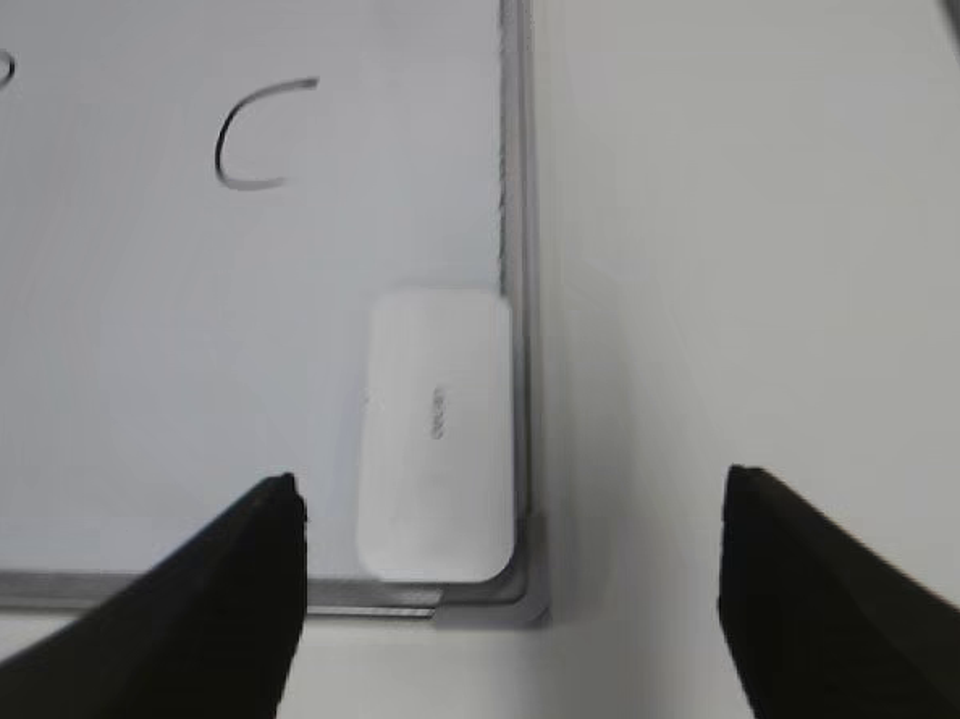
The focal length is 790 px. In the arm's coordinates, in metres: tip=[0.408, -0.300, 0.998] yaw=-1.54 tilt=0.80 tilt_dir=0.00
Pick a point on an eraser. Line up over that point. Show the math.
Eraser: at (437, 433)
Spot straight below the gripper: (488, 613)
Offset right in the image ≈ -0.021 m
Offset up in the image ≈ 0.072 m
Image right, in the arm's axes = (cos(yaw), sin(yaw)) = (cos(-1.54), sin(-1.54)) = (0.031, -1.000)
Image up, in the arm's axes = (-sin(yaw), cos(yaw)) = (1.000, 0.031)
Move = offset right × image right + offset up × image up = -0.021 × (0.031, -1.000) + 0.072 × (1.000, 0.031) = (0.071, 0.023) m
Target = tip + move = (0.408, -0.300) + (0.071, 0.023) = (0.479, -0.277) m
Distance to move = √(0.071² + 0.023²) = 0.075 m
Already lined up (within 0.02 m)? 0.075 ≥ 0.02, so no
